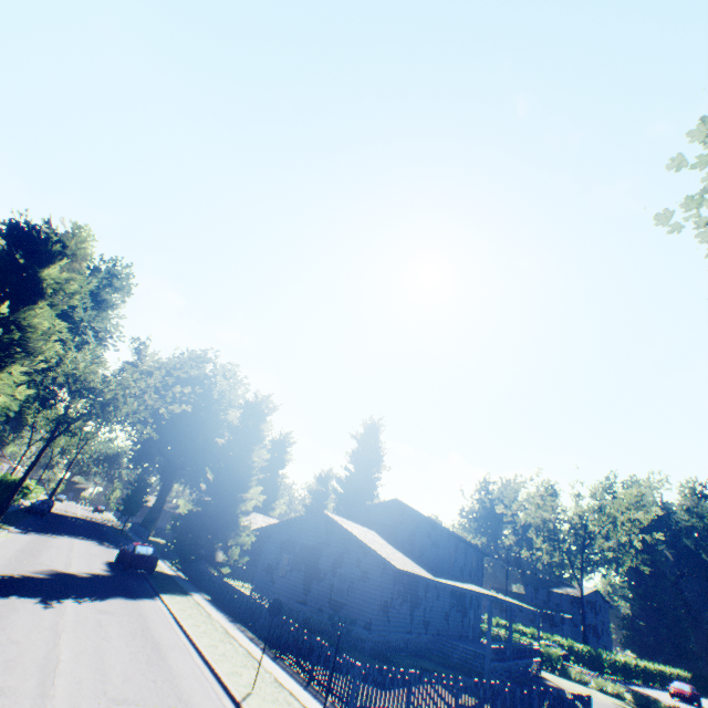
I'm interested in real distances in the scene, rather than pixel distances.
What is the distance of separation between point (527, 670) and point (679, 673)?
152 feet

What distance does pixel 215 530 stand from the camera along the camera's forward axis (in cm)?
2794

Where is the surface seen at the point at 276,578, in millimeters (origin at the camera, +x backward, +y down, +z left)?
(-24734, 15652, 5449)

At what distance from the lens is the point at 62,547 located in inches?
1025

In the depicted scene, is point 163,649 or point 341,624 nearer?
point 341,624

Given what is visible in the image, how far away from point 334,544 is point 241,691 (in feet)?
45.9

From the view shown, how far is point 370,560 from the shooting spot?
71.8 ft

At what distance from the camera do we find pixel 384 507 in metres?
34.0

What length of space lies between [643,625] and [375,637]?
76.6 meters

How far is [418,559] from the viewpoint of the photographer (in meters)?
29.1

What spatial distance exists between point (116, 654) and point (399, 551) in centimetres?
2049

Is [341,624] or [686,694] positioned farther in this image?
[686,694]

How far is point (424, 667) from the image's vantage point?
2009 cm

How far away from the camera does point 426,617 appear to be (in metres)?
25.1

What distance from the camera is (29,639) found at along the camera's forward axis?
32.7ft

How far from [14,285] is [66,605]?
14161 mm

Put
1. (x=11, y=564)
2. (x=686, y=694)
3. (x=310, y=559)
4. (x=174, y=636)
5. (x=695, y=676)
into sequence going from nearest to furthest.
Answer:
(x=174, y=636) → (x=11, y=564) → (x=310, y=559) → (x=686, y=694) → (x=695, y=676)

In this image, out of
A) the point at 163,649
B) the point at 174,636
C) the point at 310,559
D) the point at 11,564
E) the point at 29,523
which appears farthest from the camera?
the point at 29,523

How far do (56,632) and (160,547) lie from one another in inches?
1656

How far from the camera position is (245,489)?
97.8 feet

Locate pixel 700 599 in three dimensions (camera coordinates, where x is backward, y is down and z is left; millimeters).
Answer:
(-67625, 46809, -66251)

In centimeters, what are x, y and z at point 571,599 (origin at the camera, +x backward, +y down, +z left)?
(-6294, 4356, -3865)

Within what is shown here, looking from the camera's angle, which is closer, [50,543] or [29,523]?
[50,543]
